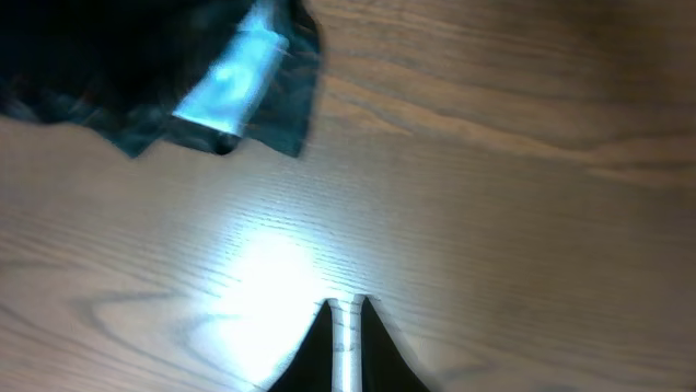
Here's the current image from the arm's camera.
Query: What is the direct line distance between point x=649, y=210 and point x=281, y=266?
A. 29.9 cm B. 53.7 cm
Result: A. 29.9 cm
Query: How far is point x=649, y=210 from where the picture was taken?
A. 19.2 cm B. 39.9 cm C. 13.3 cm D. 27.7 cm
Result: D. 27.7 cm
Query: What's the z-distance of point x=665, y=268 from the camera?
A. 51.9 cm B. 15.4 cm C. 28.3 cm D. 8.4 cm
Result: C. 28.3 cm
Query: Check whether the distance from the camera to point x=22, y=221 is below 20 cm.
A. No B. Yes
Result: A. No
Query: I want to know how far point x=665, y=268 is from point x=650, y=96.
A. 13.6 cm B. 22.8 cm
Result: A. 13.6 cm
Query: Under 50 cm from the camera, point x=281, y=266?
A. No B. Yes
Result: B. Yes
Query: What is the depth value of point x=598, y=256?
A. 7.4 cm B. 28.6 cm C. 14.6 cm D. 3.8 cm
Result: B. 28.6 cm
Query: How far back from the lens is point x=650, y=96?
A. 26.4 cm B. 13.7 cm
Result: A. 26.4 cm
